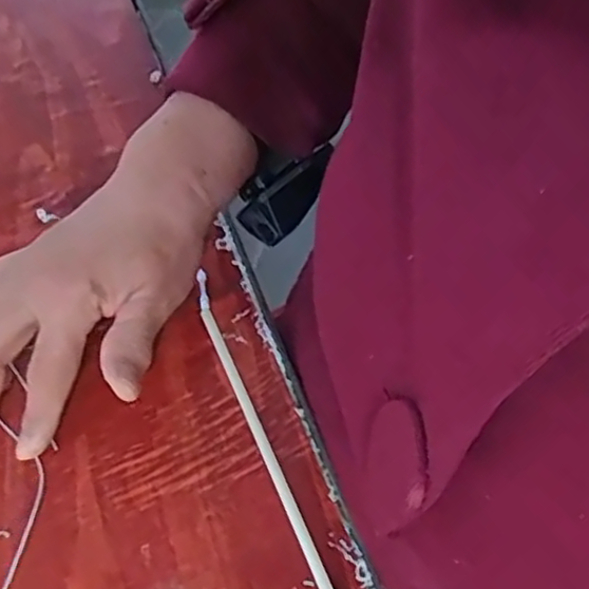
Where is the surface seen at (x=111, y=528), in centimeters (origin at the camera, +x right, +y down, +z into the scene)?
(-8.7, 11.1, 32.5)

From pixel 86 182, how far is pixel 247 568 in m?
0.279

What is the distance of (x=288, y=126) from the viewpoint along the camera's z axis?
398 mm

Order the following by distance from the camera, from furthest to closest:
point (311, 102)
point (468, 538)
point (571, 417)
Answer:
point (311, 102) > point (468, 538) > point (571, 417)

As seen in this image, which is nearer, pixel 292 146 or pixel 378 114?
pixel 378 114

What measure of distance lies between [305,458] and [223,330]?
91 millimetres

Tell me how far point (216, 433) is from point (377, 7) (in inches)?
8.45

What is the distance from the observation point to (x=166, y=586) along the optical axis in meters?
0.307

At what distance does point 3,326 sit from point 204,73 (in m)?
0.162

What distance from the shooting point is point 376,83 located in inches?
9.31

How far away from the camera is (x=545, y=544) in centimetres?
16.4

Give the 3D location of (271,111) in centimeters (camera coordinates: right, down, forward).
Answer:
(-1.2, -10.0, 39.0)

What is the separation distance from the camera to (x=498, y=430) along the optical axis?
0.535 feet

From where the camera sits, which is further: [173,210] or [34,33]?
[34,33]

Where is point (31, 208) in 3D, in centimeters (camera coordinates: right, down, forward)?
(-16.5, -5.3, 44.8)

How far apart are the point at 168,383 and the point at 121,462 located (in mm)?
50

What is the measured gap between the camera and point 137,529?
12.75 inches

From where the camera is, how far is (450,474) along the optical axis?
7.20 inches

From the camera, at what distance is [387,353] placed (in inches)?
8.75

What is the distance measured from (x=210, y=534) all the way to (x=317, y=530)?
5.1 cm

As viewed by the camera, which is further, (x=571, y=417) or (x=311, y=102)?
(x=311, y=102)

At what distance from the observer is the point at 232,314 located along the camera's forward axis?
0.397 metres

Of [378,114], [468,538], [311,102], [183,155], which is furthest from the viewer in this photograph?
[311,102]
